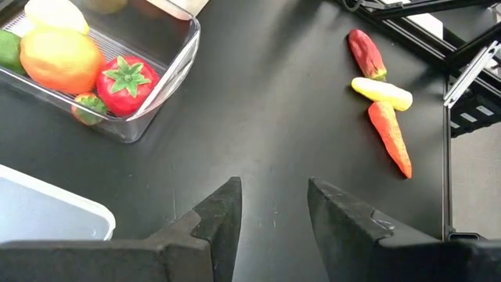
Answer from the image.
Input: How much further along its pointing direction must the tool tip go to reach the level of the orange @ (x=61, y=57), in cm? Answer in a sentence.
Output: For the fingertips to be even with the orange @ (x=61, y=57), the arm must advance 17.4 centimetres.
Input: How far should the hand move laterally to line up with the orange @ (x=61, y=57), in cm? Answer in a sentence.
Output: The lateral move that lines the hand up with the orange @ (x=61, y=57) is 20.6 centimetres to the left.
